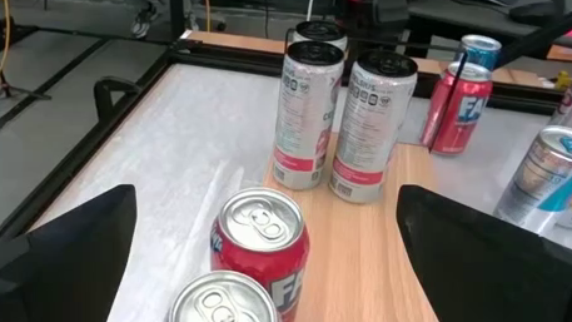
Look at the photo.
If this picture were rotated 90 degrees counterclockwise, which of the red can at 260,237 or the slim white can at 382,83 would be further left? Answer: the slim white can
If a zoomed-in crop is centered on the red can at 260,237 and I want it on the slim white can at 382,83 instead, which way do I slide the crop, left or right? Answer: right
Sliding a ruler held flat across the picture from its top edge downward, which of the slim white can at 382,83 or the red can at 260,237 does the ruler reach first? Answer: the slim white can
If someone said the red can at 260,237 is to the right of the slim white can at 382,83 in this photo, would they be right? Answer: no
